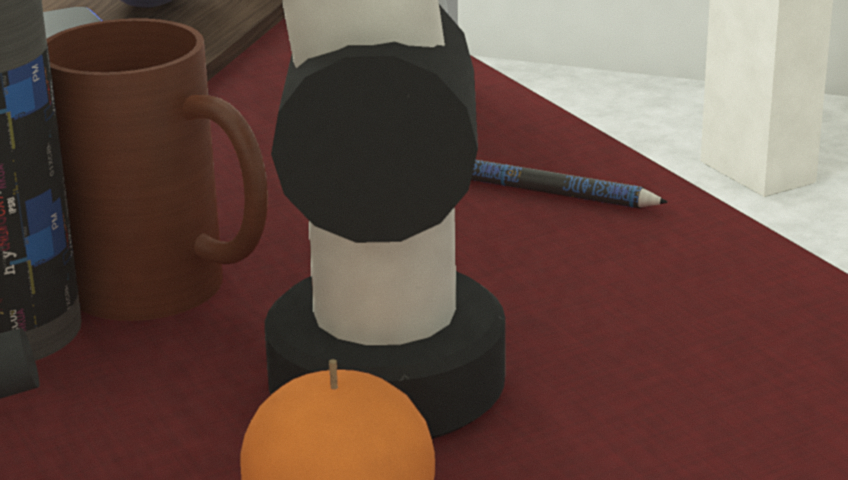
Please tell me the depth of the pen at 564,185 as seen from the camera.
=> ~84.1 centimeters.
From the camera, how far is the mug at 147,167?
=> ~70.9 centimeters.
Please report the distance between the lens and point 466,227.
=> ~81.7 centimeters.
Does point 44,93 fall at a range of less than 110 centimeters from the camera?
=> Yes.
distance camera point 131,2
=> ~107.8 centimeters.
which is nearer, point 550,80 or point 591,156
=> Point 591,156.
